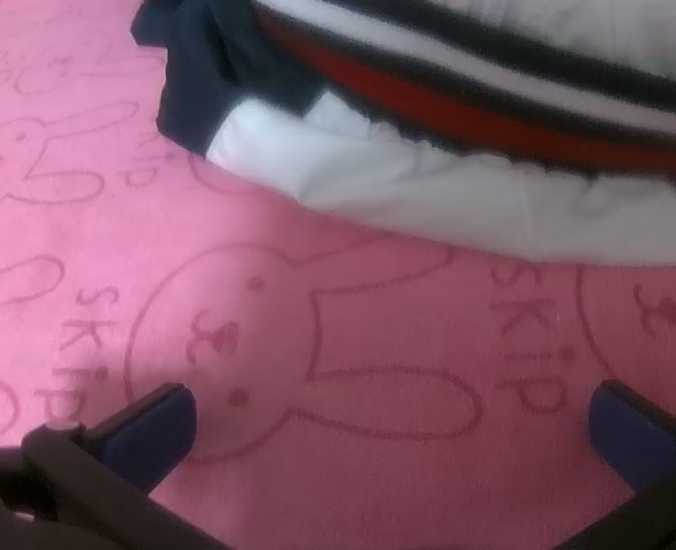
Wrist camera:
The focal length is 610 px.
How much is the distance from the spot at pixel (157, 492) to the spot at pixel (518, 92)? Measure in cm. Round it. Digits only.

14

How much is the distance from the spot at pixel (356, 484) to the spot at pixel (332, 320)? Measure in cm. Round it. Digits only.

5

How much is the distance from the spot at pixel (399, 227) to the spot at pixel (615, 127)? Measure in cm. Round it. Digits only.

7

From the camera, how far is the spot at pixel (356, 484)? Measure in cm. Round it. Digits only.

14

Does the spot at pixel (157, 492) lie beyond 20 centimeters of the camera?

no

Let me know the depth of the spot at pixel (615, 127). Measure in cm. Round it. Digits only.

16

